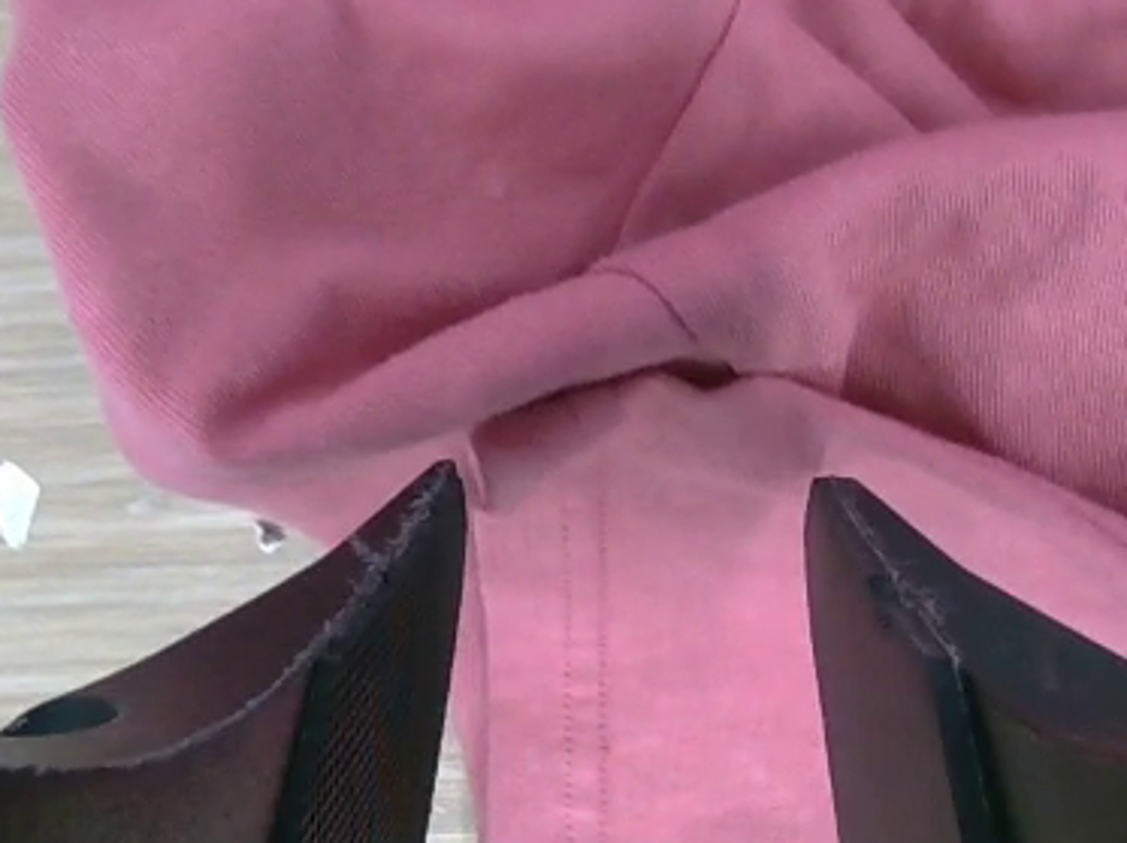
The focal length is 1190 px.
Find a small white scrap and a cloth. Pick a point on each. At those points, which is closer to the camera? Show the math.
Small white scrap: pixel (13, 490), depth ≈ 21.0 cm
Cloth: pixel (1025, 80), depth ≈ 17.0 cm
Depths: 17.0 < 21.0
Answer: cloth
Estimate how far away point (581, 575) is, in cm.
19.8
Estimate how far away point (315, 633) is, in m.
0.092
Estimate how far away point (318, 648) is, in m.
0.089
